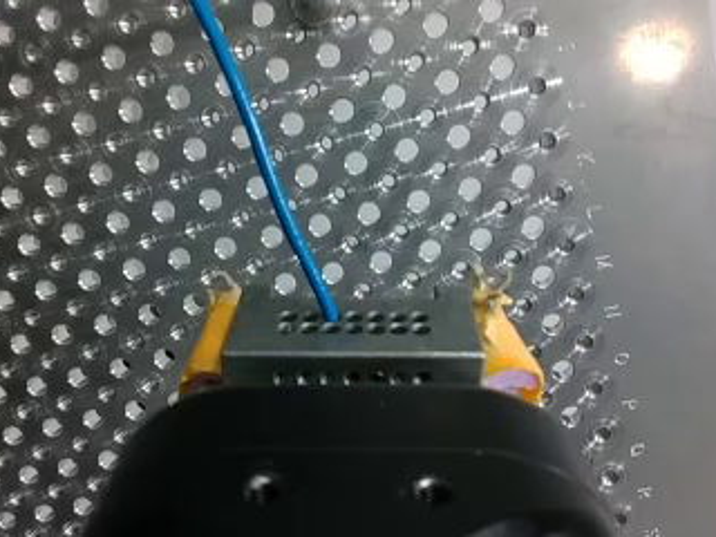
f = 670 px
**From this vantage point, how far off is the spot at pixel 253,218, in mm? A rough figure will do.**
269

**From this vantage point, how far off is the spot at pixel 7,426, in mm? A rough figure will do.**
301

**From this vantage point, how far off is the spot at pixel 321,195, in mm? A rough figure will do.**
264

**From this vantage point, how far off is the spot at pixel 663,448, in mm? A rough figure will do.**
275

**From this vantage point, how far off is the spot at pixel 352,43, in mm? A rough figure will do.**
250

